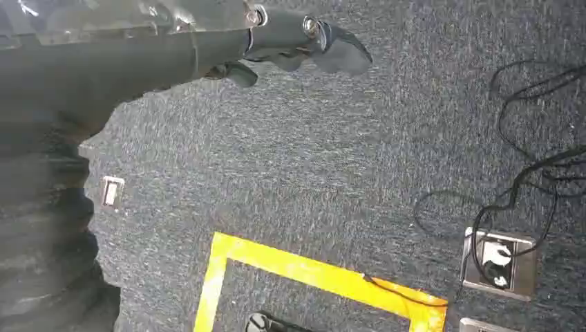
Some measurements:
Question: Depth of the point at (x=186, y=101) from the viewer (cm)? No need to be exact. Answer in a sentence.
Answer: Seen from the camera, the point at (x=186, y=101) lies at a depth of 93 cm.

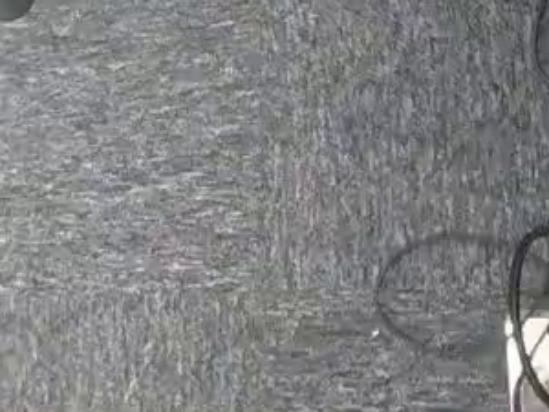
Question: Depth of the point at (x=456, y=231) from the viewer (cm)? No need to be exact. Answer in a sentence.
Answer: Seen from the camera, the point at (x=456, y=231) lies at a depth of 67 cm.

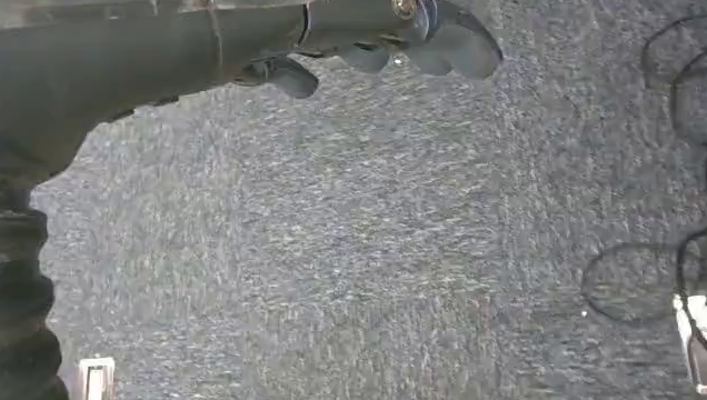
Question: Depth of the point at (x=597, y=325) from the viewer (cm)? No need to be exact. Answer in a sentence.
Answer: Seen from the camera, the point at (x=597, y=325) lies at a depth of 56 cm.

